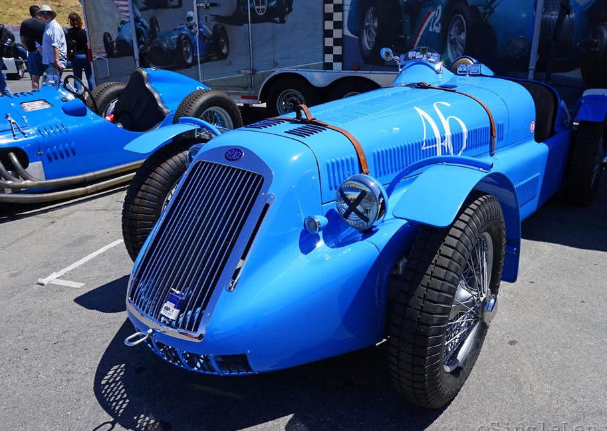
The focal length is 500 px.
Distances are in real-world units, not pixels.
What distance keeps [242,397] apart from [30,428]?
3.05 ft

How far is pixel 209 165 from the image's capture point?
248cm

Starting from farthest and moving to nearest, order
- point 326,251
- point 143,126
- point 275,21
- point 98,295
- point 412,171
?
point 275,21 → point 143,126 → point 98,295 → point 412,171 → point 326,251

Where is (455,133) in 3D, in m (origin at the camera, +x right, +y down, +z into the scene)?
(0.94, -0.51, 3.12)

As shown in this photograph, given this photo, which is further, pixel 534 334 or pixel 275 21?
pixel 275 21

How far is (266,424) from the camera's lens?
7.32 ft

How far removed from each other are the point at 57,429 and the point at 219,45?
6.76m

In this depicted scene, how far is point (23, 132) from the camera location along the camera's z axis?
488 centimetres

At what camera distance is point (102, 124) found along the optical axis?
5345 millimetres

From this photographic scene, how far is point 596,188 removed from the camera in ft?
15.7

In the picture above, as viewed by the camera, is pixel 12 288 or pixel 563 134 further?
pixel 563 134

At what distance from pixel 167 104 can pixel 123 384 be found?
168 inches

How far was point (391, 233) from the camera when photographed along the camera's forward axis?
229cm

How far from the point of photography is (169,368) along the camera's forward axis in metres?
2.63

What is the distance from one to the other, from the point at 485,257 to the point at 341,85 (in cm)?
509

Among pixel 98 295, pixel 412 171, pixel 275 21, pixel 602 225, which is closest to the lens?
pixel 412 171

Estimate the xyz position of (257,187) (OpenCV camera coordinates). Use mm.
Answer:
(-203, -123, 2236)

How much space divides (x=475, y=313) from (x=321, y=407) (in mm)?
862

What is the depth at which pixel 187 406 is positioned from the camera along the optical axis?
236 cm

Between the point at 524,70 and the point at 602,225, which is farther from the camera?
the point at 524,70

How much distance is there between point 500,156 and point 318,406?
2206mm

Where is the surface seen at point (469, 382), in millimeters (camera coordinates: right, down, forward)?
(816, 817, 2477)

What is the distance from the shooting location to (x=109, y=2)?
915 centimetres
